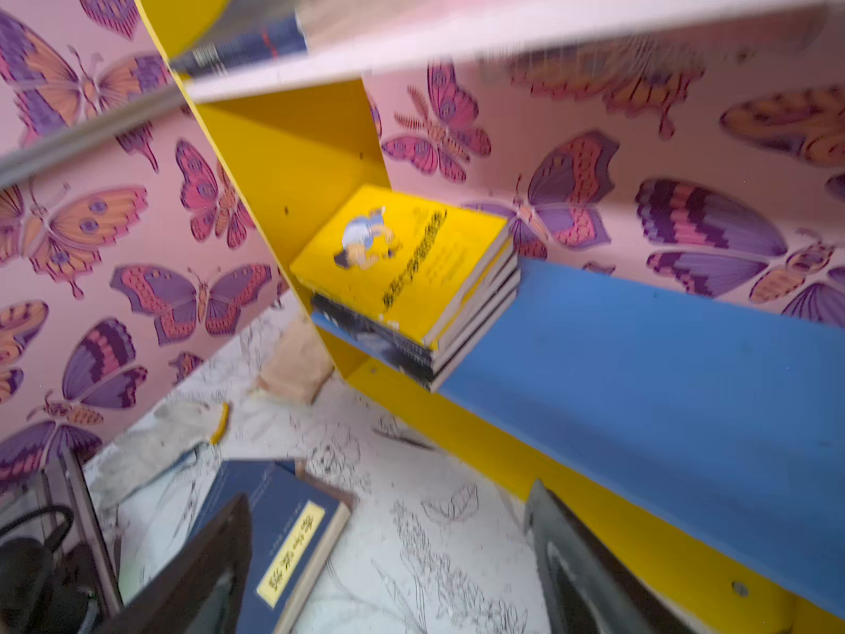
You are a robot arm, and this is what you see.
### tcp to the yellow-labelled top book @ [396, 258] along the approach axis, how far
Report lengths in inches.
11.4 inches

### Which side of the fingers is the yellow-labelled top book @ [396, 258] on, and how far over (inches)?
0.5 inches right

